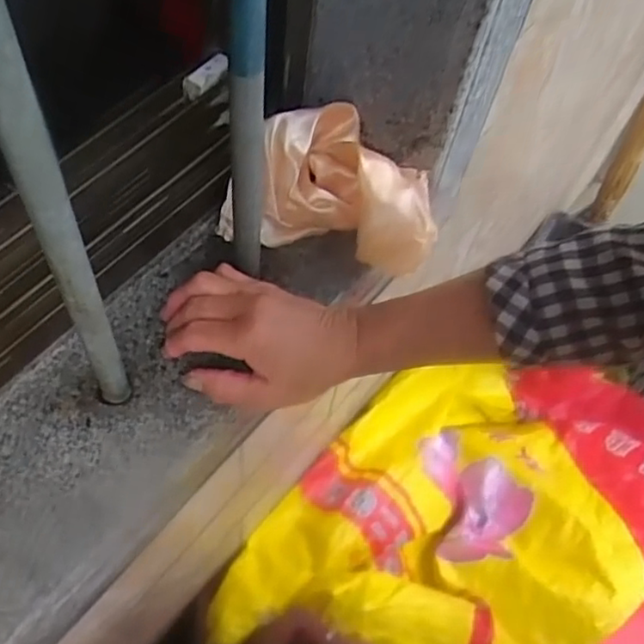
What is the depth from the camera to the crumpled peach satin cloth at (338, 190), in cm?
50.5
